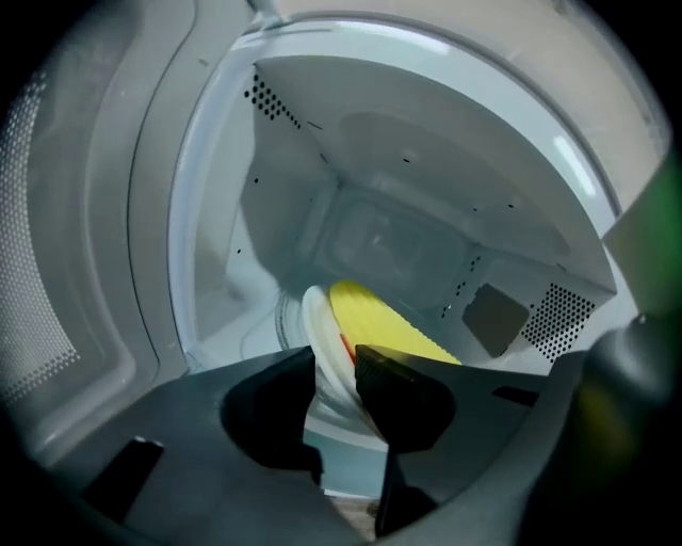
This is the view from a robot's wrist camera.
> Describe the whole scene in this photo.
A dark gripper is holding a white plate at the opening of a white microwave. A yellow, corn-like item with a ridged surface is beside the plate. The microwave door is open to the left, and the pale interior has groups of small holes in its walls.
> Which is farther out, the microwave near 374,229 or the spot at pixel 364,174?
the microwave near 374,229
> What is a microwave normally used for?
Heating or cooking food.
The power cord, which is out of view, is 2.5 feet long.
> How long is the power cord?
The power cord is 2.5 feet long.
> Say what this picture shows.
A gripper holds a white plate with a yellow, corn-like item at the opening of a microwave.
